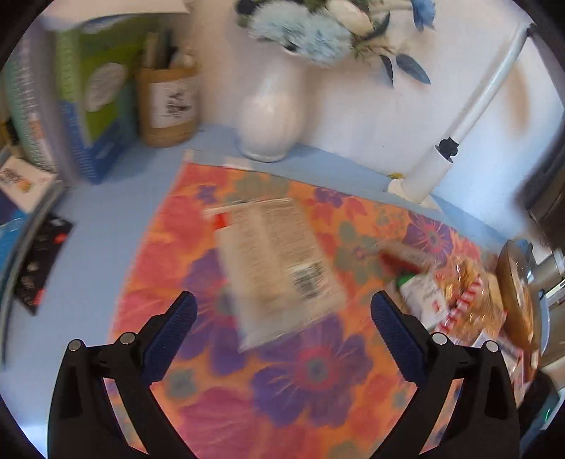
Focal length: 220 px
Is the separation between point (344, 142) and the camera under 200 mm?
No

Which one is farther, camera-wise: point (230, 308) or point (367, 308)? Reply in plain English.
Point (367, 308) is farther.

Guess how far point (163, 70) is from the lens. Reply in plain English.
That's 186 mm.

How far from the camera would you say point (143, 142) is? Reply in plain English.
Roughly 270 mm.

